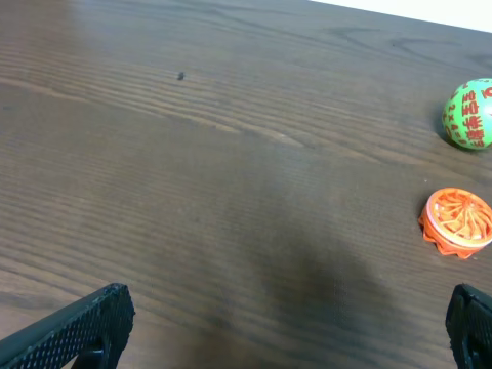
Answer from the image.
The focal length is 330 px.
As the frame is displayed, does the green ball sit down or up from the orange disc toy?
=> Up.
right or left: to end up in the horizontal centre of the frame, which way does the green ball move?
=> Left.
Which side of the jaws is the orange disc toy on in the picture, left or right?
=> Right.
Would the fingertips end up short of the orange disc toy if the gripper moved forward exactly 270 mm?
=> No.
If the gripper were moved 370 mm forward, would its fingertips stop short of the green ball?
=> No.
